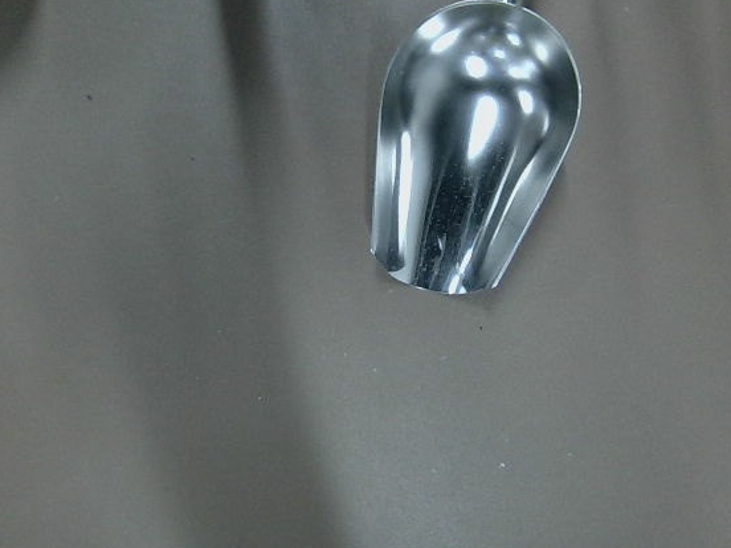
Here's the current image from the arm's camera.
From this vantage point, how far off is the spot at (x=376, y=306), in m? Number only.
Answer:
0.342
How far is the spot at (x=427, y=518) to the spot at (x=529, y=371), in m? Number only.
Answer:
0.102
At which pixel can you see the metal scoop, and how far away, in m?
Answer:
(x=472, y=147), 0.310 meters
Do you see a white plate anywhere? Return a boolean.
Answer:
false
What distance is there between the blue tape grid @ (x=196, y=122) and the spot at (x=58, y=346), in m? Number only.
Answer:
no blue tape grid in this image
